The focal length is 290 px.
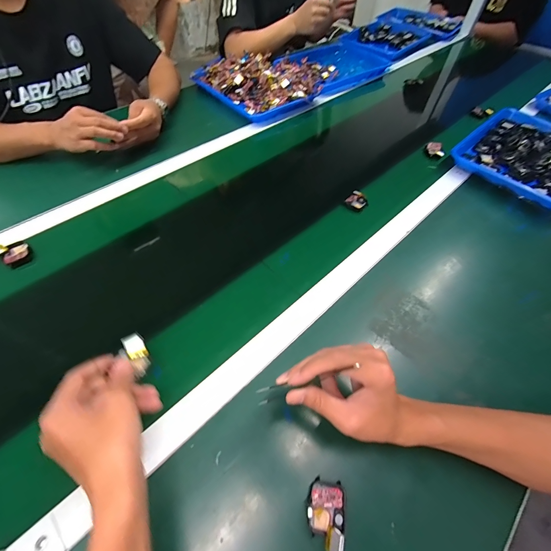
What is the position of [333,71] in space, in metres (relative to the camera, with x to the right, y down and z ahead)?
(0.188, -0.660, 0.925)

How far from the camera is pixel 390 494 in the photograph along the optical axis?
12.08 inches

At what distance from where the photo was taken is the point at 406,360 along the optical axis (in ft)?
1.293

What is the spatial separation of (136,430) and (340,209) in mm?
494

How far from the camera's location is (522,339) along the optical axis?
1.374 feet

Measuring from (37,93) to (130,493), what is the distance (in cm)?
88.8

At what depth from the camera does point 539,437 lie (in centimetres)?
29.3

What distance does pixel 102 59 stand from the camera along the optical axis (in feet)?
2.475

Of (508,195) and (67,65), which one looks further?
(67,65)

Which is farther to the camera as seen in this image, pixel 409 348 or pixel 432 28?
pixel 432 28

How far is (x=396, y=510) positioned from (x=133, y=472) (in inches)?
10.45

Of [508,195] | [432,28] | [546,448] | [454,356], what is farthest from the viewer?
[432,28]

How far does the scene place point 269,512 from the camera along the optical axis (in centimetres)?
29.4

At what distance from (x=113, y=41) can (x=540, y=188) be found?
3.588 ft

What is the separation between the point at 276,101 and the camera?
0.757 metres

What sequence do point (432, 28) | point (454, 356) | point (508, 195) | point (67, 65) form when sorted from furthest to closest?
1. point (432, 28)
2. point (67, 65)
3. point (508, 195)
4. point (454, 356)

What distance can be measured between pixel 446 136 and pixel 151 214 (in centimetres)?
98.9

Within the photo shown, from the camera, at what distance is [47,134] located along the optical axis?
574mm

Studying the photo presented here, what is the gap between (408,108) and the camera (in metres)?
1.599

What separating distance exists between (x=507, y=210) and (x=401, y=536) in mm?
630

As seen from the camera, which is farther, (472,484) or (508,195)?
(508,195)

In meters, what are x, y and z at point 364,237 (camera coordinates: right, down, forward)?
(0.170, -0.072, 0.546)

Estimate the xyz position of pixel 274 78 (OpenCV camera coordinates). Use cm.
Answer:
(-0.2, -54.6, 79.5)
